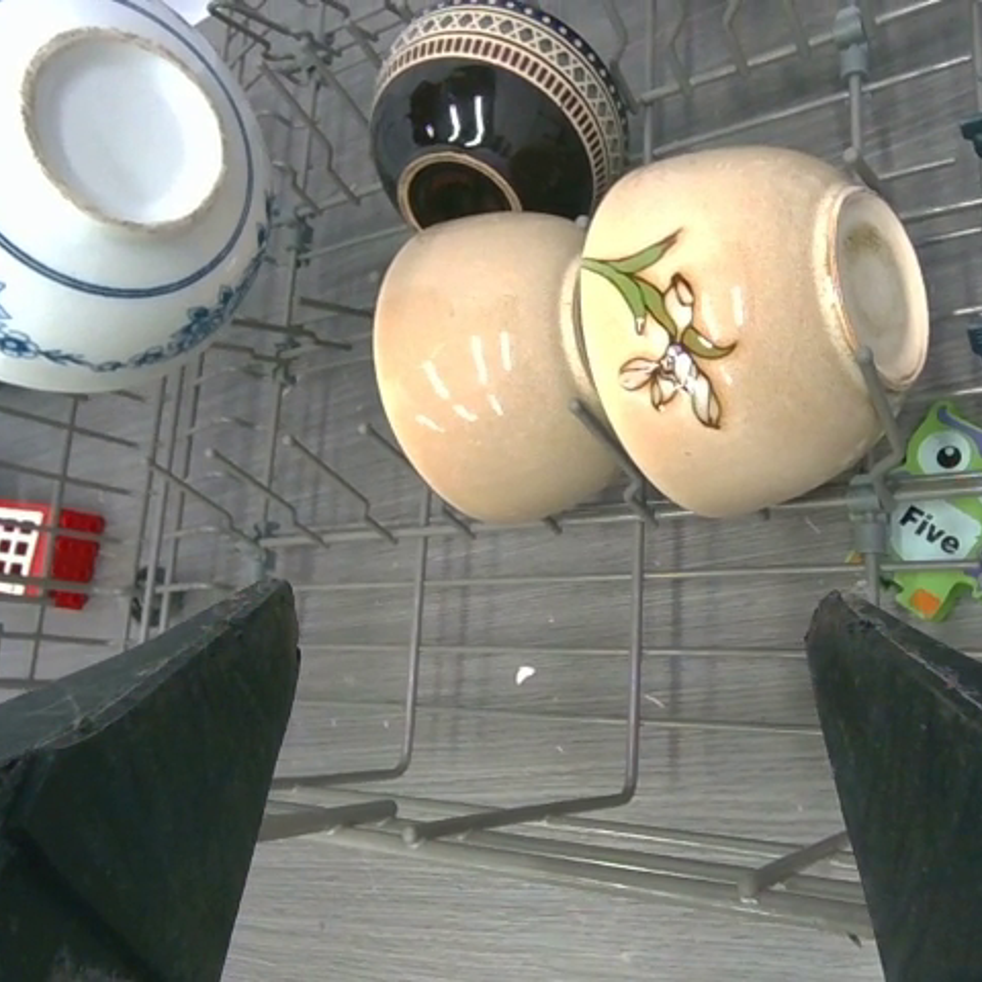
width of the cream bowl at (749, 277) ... 9.3cm
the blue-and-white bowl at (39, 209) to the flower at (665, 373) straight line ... 15.6cm
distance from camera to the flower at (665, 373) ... 23.7cm
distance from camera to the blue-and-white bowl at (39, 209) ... 20.3cm
